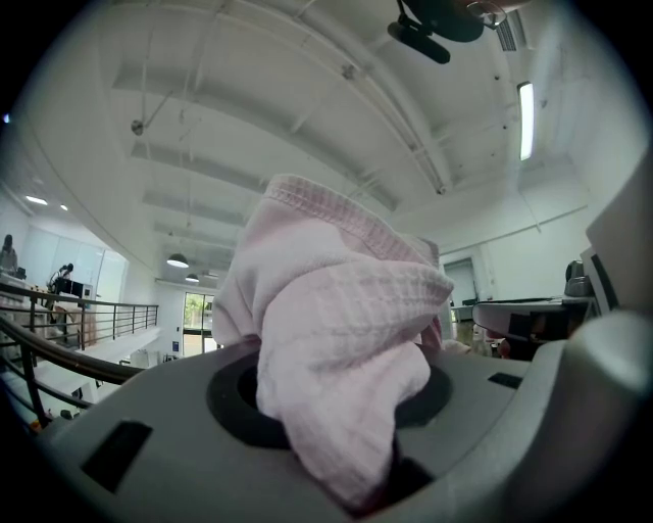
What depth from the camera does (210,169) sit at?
7.332 feet

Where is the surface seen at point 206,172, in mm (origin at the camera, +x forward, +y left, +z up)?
(2202, 2228, 1603)

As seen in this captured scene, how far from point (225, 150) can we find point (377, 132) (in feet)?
7.988

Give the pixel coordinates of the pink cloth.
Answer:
(337,318)

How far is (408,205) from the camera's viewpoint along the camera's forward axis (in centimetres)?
327.8

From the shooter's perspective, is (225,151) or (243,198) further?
(243,198)

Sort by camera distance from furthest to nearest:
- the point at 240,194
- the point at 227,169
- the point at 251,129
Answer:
the point at 240,194 > the point at 227,169 > the point at 251,129

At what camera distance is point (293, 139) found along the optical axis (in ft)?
6.050

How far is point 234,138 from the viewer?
182.1 cm

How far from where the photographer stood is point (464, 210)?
7.777ft

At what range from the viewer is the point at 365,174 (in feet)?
8.533

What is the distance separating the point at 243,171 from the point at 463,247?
14.550ft

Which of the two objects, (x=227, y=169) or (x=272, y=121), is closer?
(x=272, y=121)

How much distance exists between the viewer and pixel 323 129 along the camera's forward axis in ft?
5.959

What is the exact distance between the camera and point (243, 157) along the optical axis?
221.5cm

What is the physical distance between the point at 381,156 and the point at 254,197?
8.937 feet

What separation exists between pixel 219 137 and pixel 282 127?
105.2 centimetres

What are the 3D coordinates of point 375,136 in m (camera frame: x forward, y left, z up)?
(1.883, -0.734, 1.822)
